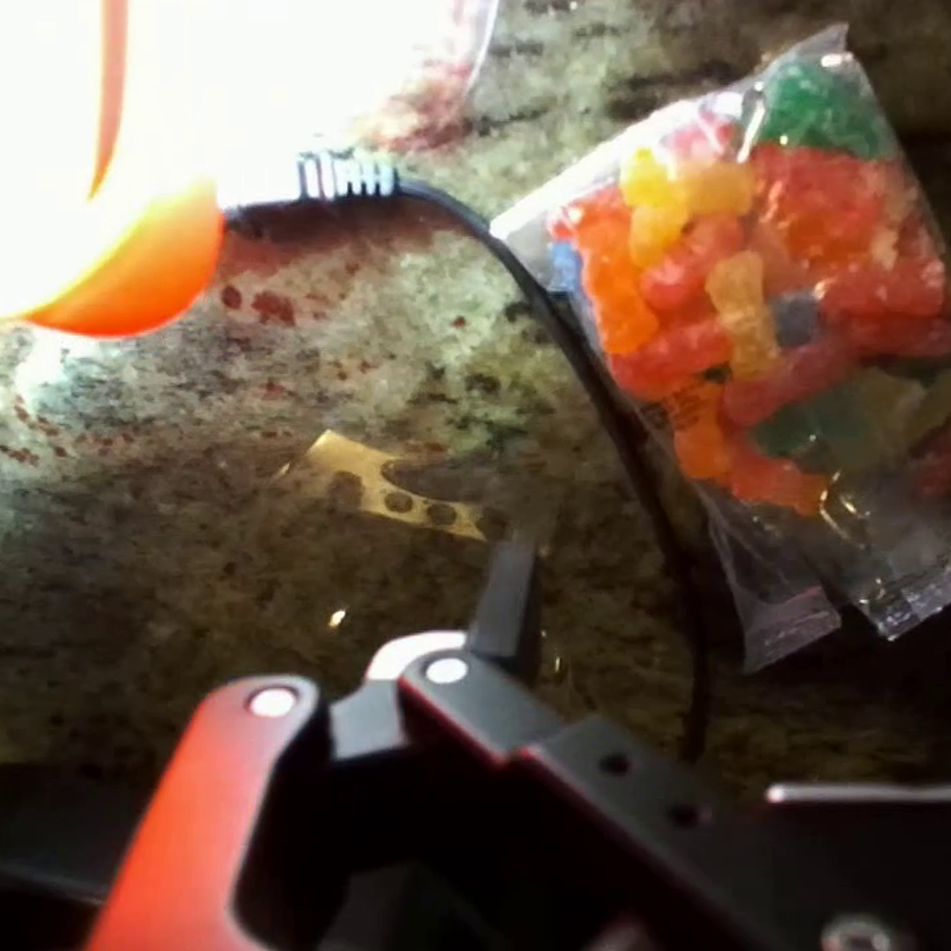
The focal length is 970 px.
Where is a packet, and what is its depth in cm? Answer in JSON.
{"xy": [732, 235], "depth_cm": 20.8}
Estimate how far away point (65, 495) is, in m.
0.279
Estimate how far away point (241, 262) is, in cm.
24.5
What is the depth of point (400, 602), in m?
0.284
